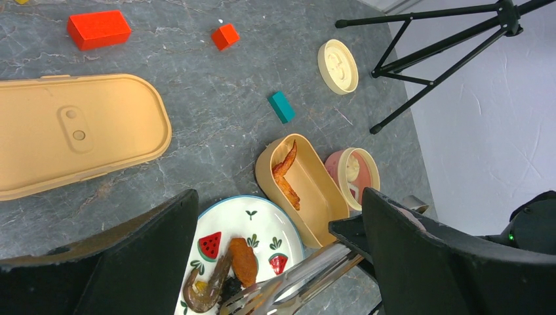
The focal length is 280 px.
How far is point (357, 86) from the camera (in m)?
0.67
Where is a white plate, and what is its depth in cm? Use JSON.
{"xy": [244, 216], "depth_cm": 38.4}
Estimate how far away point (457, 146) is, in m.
0.82
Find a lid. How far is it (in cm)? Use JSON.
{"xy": [86, 127], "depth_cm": 28.0}
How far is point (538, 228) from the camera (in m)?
0.20
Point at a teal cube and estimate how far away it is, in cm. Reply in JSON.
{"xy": [278, 102], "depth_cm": 46.3}
